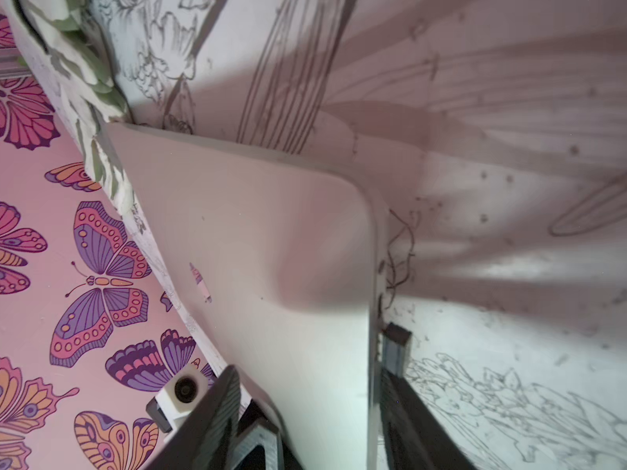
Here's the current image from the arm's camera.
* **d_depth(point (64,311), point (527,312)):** 16.6 inches
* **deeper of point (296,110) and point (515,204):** Point (296,110)
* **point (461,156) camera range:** 2.9 inches
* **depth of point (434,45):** 2.6 inches
